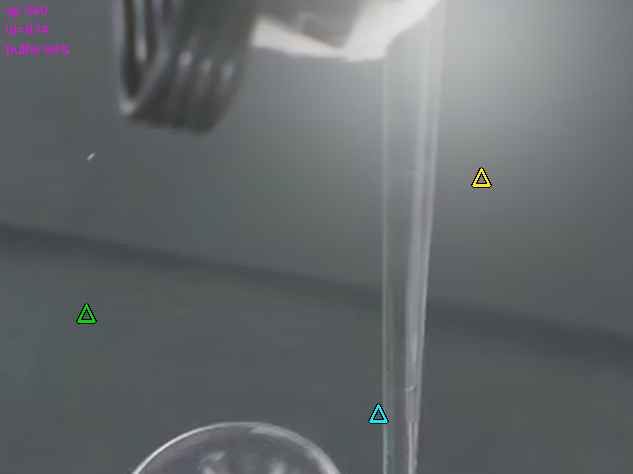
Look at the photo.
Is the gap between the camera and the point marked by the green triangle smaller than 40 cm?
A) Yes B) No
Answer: B
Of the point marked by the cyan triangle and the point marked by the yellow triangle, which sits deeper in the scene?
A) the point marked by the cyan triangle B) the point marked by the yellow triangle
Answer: B
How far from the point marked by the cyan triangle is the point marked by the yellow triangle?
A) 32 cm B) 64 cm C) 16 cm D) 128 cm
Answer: C
